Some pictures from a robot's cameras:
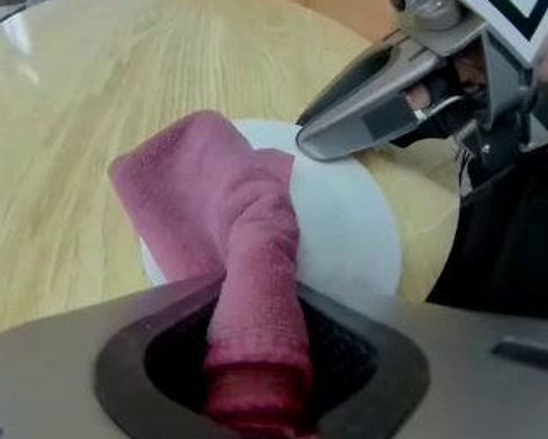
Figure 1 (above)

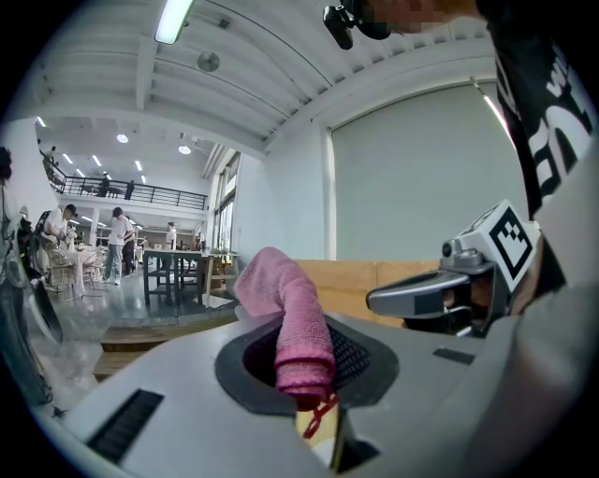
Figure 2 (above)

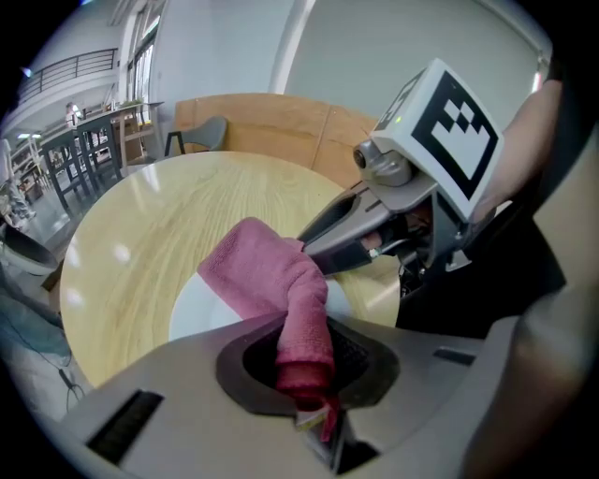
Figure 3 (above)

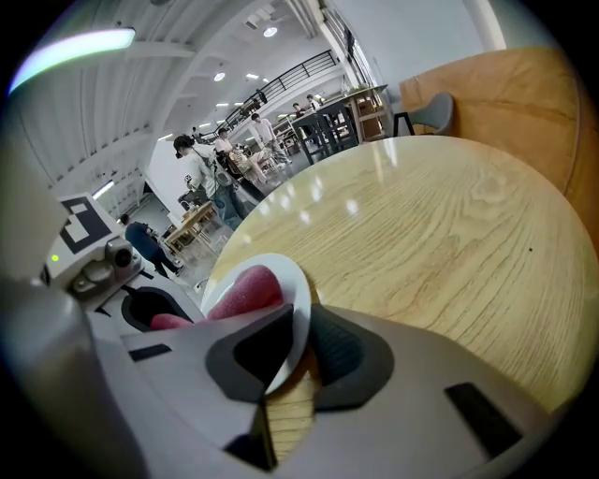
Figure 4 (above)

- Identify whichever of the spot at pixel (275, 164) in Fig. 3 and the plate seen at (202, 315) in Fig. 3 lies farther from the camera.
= spot at pixel (275, 164) in Fig. 3
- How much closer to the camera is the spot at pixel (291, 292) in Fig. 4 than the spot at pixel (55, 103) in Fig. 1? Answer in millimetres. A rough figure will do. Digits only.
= 22
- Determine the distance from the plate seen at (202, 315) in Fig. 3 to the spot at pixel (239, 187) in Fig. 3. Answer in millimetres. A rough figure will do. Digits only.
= 231
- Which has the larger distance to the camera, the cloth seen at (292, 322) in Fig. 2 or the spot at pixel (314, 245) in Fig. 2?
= spot at pixel (314, 245) in Fig. 2
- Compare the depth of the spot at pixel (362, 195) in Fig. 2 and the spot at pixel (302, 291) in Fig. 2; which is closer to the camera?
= spot at pixel (302, 291) in Fig. 2
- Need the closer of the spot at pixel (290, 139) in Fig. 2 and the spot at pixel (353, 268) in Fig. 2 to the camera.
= spot at pixel (353, 268) in Fig. 2
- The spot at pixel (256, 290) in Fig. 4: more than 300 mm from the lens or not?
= No.
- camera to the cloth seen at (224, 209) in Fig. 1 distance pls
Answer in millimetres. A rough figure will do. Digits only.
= 117
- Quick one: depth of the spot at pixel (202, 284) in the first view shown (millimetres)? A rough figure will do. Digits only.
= 99
